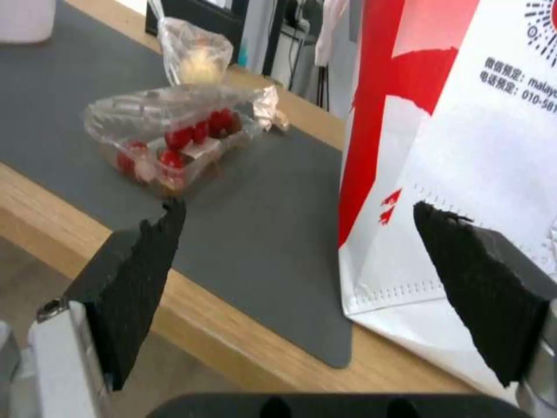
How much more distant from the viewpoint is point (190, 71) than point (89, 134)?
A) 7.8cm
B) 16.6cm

B)

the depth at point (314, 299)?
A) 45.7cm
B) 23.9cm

B)

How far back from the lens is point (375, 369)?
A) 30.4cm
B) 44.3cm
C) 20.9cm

C)

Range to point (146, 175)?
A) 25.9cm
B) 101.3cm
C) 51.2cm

A)

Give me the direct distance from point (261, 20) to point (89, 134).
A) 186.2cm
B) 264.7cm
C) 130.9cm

C)

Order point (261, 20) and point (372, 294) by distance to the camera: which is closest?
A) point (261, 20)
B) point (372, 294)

B)

